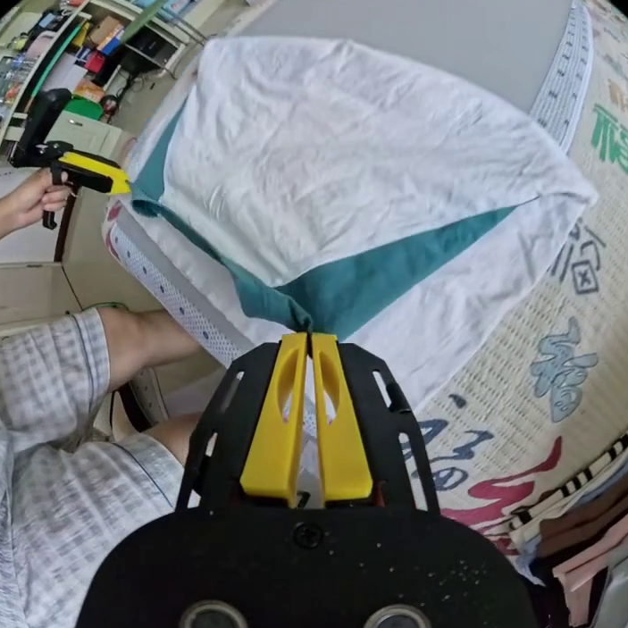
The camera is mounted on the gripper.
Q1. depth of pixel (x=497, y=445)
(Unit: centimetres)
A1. 20

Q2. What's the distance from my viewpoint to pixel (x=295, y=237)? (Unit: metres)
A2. 0.25

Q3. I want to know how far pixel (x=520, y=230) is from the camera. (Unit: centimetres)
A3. 19

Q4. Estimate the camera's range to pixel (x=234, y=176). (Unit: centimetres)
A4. 28

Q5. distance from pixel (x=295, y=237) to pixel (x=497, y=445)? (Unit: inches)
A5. 12

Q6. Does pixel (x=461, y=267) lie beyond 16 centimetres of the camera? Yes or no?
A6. yes

